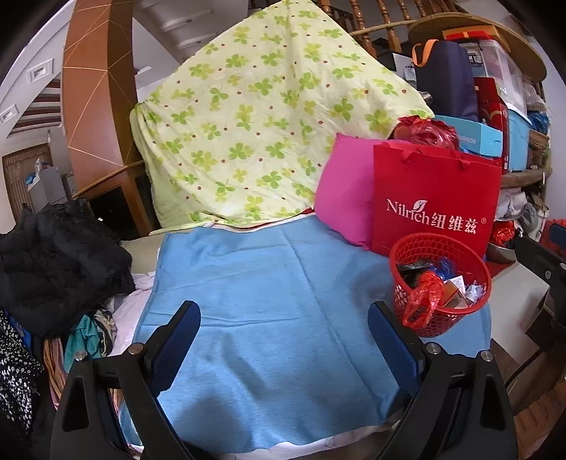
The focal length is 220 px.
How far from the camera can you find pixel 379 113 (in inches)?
25.25

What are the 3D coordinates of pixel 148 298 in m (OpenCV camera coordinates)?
(-0.470, 0.193, 0.637)

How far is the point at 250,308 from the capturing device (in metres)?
0.530

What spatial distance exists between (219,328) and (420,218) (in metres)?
0.556

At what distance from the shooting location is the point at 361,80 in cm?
63.9

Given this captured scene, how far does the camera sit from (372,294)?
49.1cm

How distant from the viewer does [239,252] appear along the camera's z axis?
0.785 m

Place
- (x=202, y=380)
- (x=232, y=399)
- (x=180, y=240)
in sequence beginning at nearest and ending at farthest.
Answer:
1. (x=232, y=399)
2. (x=202, y=380)
3. (x=180, y=240)

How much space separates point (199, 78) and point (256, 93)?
0.338 metres

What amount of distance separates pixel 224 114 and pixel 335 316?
1.068 m

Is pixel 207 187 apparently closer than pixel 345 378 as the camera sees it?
No

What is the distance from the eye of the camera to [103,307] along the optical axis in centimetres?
55.4

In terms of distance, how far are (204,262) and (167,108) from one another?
2.908ft

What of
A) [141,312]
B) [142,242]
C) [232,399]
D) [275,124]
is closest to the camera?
[232,399]

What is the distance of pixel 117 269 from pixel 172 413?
480mm

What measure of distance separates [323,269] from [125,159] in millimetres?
1058

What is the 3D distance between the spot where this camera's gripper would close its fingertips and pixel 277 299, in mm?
422

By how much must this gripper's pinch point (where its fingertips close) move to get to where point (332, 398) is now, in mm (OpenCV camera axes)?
(85, 231, 165)

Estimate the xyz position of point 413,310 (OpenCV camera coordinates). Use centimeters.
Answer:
(20.8, 10.7, 29.0)

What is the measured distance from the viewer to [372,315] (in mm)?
108

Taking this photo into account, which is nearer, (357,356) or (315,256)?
(357,356)

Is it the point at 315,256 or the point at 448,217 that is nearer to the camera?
the point at 448,217

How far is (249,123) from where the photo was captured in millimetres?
1008

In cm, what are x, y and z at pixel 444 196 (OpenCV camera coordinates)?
(35.6, -10.2, 37.2)

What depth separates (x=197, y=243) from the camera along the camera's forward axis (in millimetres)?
791

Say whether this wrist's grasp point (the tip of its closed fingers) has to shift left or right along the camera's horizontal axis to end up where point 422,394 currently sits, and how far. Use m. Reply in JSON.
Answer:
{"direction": "right", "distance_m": 0.045}

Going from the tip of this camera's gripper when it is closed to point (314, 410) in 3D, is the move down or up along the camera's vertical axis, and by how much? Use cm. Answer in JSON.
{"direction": "down", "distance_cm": 24.6}
